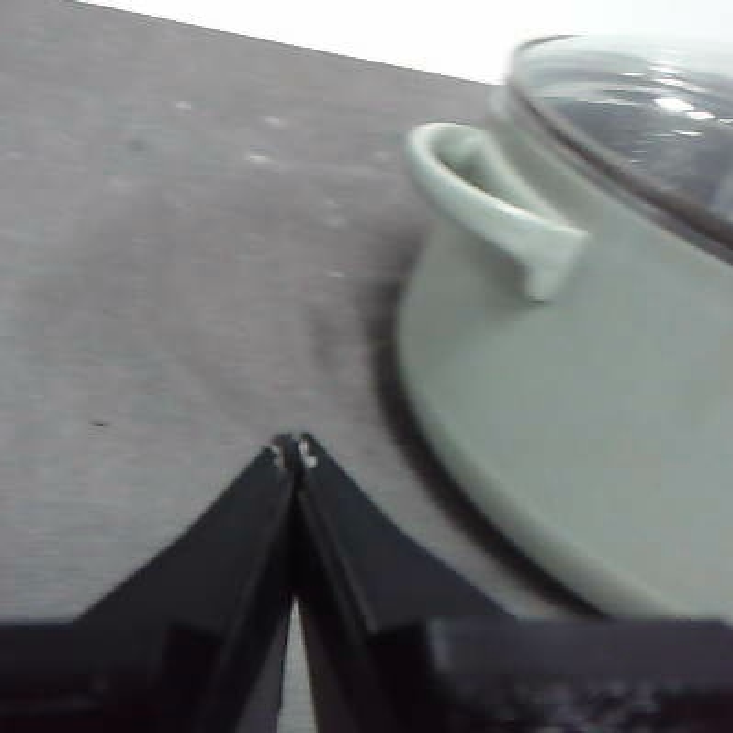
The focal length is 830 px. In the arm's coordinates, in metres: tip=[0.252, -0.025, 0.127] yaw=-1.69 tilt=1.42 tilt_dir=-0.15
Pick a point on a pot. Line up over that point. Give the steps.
Pot: pixel (629, 405)
Where the gripper would land: below the picture
Offset right in the picture ≈ 0.104 m
Offset up in the picture ≈ 0.086 m
Picture right, in the arm's axes = (cos(yaw), sin(yaw)) = (cos(-1.69), sin(-1.69)) = (-0.119, -0.993)
Picture up, in the arm's axes = (-sin(yaw), cos(yaw)) = (0.993, -0.119)
Move = offset right · picture right + offset up · picture up = 0.104 · (-0.119, -0.993) + 0.086 · (0.993, -0.119) = (0.073, -0.114) m
Target = tip + move = (0.252, -0.025) + (0.073, -0.114) = (0.325, -0.139) m
Distance to move = √(0.073² + (-0.114)²) = 0.135 m
Lined up already (within 0.02 m)? 0.135 ≥ 0.02, so no
